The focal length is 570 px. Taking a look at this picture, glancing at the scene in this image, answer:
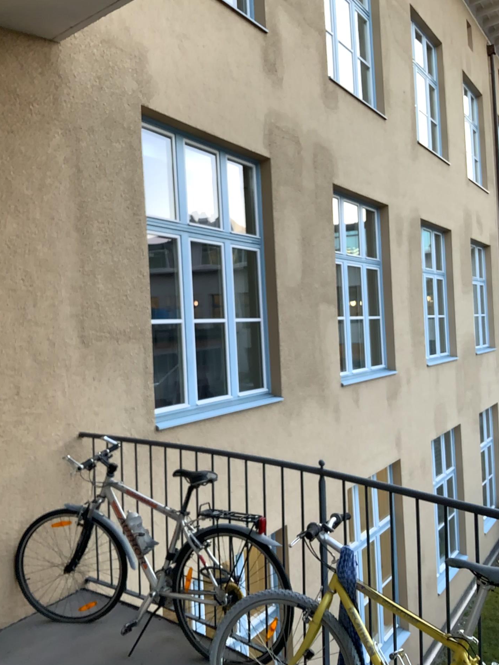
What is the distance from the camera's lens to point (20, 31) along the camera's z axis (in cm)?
348

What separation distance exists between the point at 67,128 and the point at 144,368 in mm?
1784

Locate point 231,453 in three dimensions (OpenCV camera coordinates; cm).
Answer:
(-9, 59, 276)

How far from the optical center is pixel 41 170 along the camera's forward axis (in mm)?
3602

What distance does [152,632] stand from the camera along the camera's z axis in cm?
314

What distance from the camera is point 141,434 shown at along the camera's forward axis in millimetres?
4249

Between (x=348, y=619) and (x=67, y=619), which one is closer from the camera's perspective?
(x=348, y=619)

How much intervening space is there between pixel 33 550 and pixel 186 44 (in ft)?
13.4

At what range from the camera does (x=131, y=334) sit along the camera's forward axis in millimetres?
4258

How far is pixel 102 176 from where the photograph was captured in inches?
159

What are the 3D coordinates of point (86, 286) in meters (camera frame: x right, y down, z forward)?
(-1.12, -0.31, 3.89)

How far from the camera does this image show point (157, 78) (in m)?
4.53

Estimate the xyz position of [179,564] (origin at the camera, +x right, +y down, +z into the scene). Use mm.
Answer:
(-378, 1243, 3059)

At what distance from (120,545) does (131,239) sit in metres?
2.17

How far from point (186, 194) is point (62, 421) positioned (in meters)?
2.31

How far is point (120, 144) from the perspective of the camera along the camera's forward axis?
421 centimetres

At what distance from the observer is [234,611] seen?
2.46 m

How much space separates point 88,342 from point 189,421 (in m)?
1.35

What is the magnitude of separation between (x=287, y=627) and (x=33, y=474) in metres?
1.96
